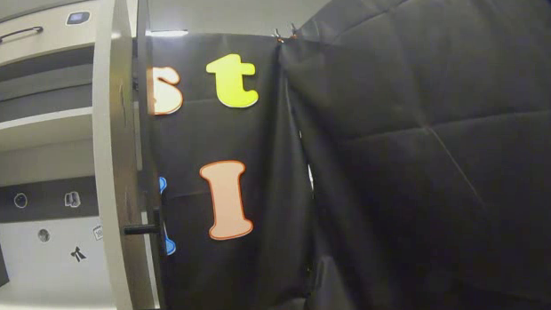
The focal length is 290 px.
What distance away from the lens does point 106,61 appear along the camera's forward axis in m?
0.203

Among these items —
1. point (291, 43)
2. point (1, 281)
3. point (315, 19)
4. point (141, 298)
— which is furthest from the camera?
point (291, 43)

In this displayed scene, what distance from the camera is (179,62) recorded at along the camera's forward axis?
3.218 feet

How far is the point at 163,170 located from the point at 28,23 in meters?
0.649

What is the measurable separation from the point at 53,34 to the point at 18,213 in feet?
1.780

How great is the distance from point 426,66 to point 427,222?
0.387m

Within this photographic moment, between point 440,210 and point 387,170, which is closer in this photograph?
point 440,210

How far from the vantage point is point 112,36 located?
0.214 m

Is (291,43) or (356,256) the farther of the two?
(291,43)

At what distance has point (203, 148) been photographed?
3.061 feet

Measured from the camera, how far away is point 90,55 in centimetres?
42.9

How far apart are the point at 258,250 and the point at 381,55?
800mm

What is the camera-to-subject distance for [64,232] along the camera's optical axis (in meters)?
0.554

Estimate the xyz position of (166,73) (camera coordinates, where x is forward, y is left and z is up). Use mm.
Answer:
(943, 368, 349)

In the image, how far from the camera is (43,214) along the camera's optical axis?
1.776ft

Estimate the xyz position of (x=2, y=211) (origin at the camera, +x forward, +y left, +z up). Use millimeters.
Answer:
(492, 724, -137)

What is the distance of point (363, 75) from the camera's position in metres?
0.743

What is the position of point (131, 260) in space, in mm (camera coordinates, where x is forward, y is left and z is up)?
(219, 130, -108)

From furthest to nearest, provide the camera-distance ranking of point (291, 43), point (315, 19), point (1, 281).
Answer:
point (291, 43), point (315, 19), point (1, 281)

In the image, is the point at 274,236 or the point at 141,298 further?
the point at 274,236

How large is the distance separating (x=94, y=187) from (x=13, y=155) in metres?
0.273

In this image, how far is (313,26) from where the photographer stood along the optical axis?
0.927m

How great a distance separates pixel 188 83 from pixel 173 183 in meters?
0.417
